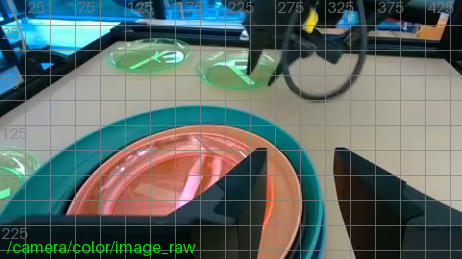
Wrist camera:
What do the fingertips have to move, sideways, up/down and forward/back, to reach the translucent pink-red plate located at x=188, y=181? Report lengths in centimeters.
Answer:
9.2 to the left, 10.0 down, 13.2 forward
